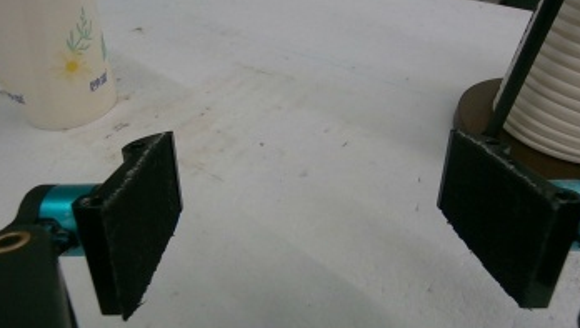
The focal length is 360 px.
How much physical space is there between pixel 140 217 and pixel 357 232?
94 millimetres

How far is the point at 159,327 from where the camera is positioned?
121 mm

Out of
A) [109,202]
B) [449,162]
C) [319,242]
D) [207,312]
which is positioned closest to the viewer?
[109,202]

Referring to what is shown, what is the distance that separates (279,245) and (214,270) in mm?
27

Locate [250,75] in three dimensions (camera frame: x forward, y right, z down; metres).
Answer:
(0.250, -0.027, -0.061)

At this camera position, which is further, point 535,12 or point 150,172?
point 535,12

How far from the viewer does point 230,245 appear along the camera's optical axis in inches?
5.75

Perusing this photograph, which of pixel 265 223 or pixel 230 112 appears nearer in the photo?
pixel 265 223

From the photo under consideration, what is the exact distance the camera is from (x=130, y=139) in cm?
19.7

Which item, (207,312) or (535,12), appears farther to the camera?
(535,12)

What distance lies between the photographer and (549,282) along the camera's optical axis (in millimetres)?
74

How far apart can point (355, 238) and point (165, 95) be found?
0.153 m

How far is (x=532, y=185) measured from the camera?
75 millimetres

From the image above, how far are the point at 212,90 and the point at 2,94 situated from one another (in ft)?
0.449

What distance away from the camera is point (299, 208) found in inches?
6.35

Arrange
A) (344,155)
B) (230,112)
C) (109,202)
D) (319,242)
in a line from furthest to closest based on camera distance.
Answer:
1. (230,112)
2. (344,155)
3. (319,242)
4. (109,202)

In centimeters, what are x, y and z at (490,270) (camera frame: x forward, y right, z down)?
(8.7, 4.8, 2.6)

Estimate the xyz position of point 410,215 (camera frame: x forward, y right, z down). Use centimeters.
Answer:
(15.9, 5.3, 2.3)

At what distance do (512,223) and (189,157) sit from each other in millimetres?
147

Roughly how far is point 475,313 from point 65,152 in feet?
0.662

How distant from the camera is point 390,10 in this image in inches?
13.65

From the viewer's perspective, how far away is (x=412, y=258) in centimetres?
14.3

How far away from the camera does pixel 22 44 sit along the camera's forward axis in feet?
0.548
